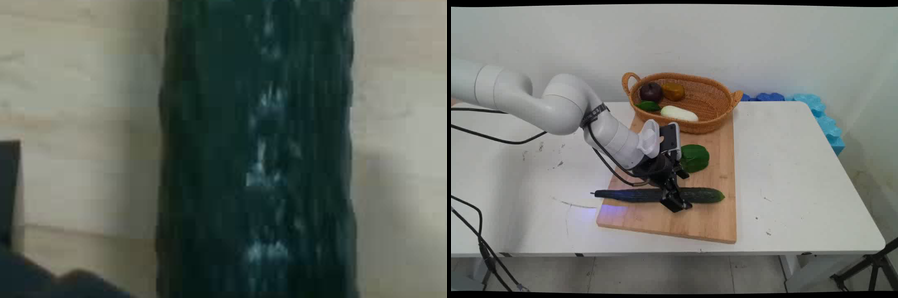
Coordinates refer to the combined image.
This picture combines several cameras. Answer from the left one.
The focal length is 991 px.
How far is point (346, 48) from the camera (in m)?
0.201
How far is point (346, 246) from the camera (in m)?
0.187
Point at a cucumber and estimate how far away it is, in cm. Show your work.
Pixel: (260, 54)
Edges: (165, 42), (353, 41)
Size in the image = √((353 − 165)² + (42 − 41)²) = 188 px
Physical size ≈ 3.8 cm
Depth = focal length × physical size / size in the image = 991 × 3.8 / 188 = 20.0 cm
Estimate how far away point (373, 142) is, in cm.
22.5
